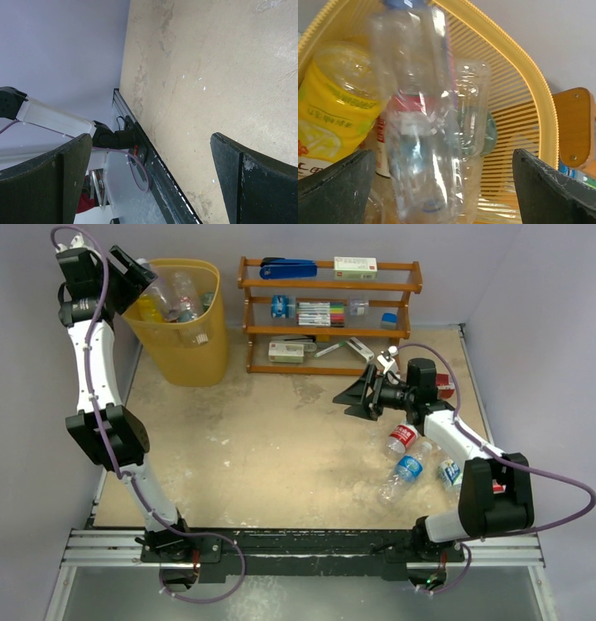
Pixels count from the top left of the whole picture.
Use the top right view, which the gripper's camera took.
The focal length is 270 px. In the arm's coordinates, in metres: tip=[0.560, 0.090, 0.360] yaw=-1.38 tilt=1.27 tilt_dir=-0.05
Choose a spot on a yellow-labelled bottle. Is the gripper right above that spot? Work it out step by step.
Yellow-labelled bottle: pixel (320, 132)
Going straight down, the gripper lands at: (309, 187)
Error right in the image ≈ -0.043 m (as if seen from straight overhead; perspective puts the point's pixel right of the landing spot)
Error up in the image ≈ 0.027 m
Image right, in the arm's axes = (cos(yaw), sin(yaw)) = (cos(-1.38), sin(-1.38)) = (0.190, -0.982)
Image up, in the arm's axes = (-sin(yaw), cos(yaw)) = (0.982, 0.190)
Move = error right × image right + error up × image up = -0.043 × (0.190, -0.982) + 0.027 × (0.982, 0.190) = (0.018, 0.047) m
Target = tip + move = (0.560, 0.090) + (0.018, 0.047) = (0.578, 0.137) m
Distance to move = √(0.018² + 0.047²) = 0.050 m
Lined up (within 0.02 m)? 0.050 ≥ 0.02, so no
